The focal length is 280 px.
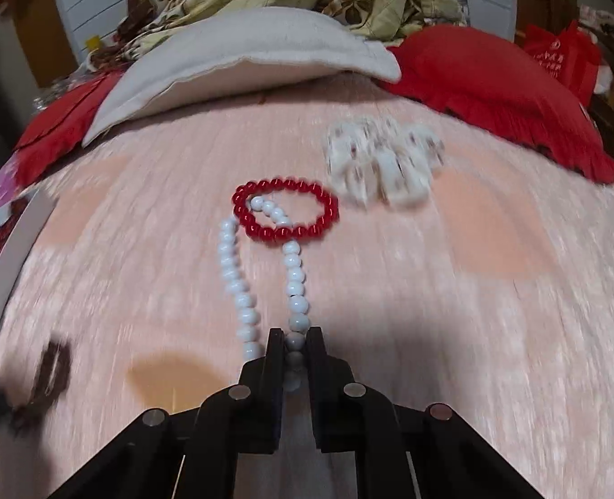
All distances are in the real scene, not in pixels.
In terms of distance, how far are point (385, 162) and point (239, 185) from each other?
0.343 ft

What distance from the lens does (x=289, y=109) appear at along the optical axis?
281mm

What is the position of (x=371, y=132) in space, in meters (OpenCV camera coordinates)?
(0.044, -0.078, 0.171)

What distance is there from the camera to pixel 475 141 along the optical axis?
0.23m

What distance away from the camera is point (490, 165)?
0.675ft

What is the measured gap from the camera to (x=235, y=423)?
0.07 metres

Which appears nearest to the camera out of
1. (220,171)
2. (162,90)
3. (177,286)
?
(177,286)

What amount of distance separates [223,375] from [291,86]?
1.138 ft

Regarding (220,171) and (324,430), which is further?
(220,171)

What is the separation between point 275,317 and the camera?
138 mm

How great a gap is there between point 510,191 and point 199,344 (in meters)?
0.25

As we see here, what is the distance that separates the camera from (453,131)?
0.24 meters

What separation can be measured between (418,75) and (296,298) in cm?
33.5

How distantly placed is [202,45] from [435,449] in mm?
388

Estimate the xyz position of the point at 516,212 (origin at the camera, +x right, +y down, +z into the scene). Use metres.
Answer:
(0.163, -0.031, 0.170)

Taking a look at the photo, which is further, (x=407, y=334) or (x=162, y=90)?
(x=162, y=90)

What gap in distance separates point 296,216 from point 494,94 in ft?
0.95

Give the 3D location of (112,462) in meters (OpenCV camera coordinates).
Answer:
(-0.048, 0.052, 0.040)

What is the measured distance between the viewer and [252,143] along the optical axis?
0.24 metres

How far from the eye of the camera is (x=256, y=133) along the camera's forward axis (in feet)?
0.83

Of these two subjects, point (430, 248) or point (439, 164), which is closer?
point (430, 248)

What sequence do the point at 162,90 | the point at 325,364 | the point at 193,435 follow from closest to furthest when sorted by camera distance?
the point at 193,435 < the point at 325,364 < the point at 162,90

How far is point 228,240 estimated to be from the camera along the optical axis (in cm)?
16.9
